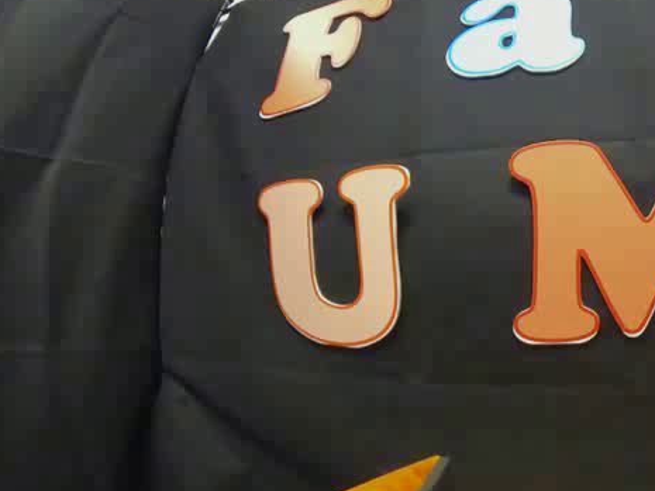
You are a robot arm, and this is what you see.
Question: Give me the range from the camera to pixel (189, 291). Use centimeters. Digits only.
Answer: 101.0

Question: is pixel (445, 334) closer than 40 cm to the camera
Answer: No.

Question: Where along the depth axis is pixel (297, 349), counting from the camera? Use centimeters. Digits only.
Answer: 83.6

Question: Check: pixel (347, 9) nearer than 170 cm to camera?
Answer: Yes.

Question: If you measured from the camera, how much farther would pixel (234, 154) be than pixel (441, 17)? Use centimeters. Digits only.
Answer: 23.9

